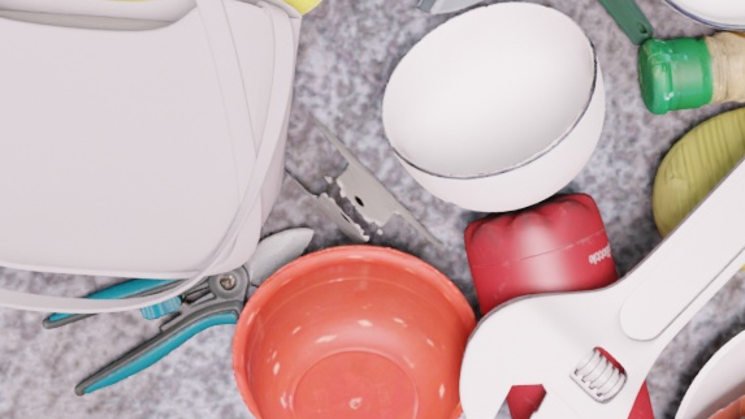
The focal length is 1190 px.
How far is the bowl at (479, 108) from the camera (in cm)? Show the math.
Edge pixels: (380, 108), (605, 108)
Physical size ≈ 11.5 cm
Apparent size = 605 - 380 = 225 px
Depth = focal length × physical size / apparent size = 1190 × 11.5 / 225 = 60.8 cm
